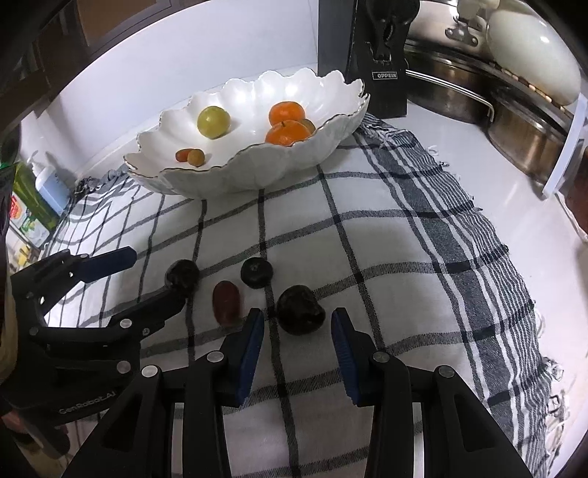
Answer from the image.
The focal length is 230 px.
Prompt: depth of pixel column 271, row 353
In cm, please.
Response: 12.7

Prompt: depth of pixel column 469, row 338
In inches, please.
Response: 4.3

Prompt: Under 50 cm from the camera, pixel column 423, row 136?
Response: Yes.

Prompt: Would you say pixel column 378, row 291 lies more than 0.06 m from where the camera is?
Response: Yes.

